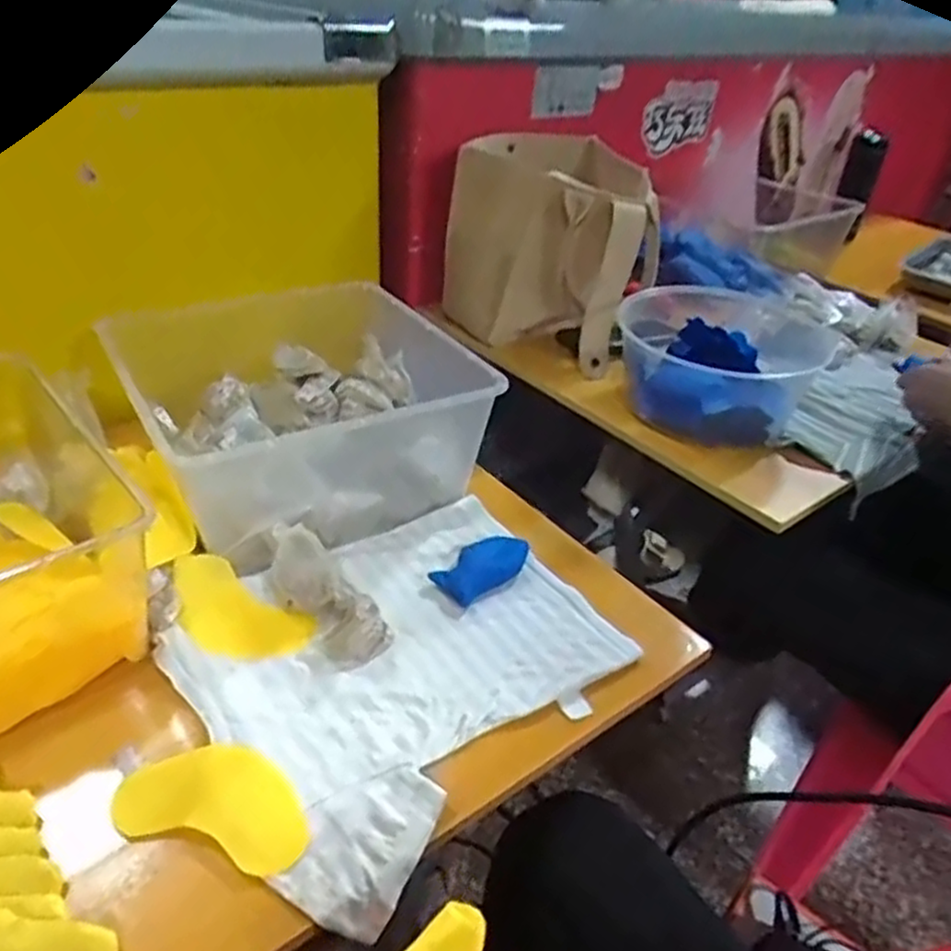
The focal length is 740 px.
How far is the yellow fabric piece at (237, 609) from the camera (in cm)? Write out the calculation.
Edge pixels: (174, 562), (304, 648)
Real span ~ 12.4 cm
Span in pixels = sqrt((304 - 174)**2 + (648 - 562)**2) = 156 px
Depth = focal length * real span / span in pixels = 740 * 12.4 / 156 = 58.8 cm
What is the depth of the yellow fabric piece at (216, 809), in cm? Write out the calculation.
Edge pixels: (119, 785), (309, 843)
Real span ~ 12.4 cm
Span in pixels = sqrt((309 - 119)**2 + (843 - 785)**2) = 199 px
Depth = focal length * real span / span in pixels = 740 * 12.4 / 199 = 46.1 cm
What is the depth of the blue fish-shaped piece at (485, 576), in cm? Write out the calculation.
Edge pixels: (441, 592), (525, 541)
Real span ~ 8.7 cm
Span in pixels = sqrt((525 - 441)**2 + (592 - 541)**2) = 98 px
Depth = focal length * real span / span in pixels = 740 * 8.7 / 98 = 65.7 cm
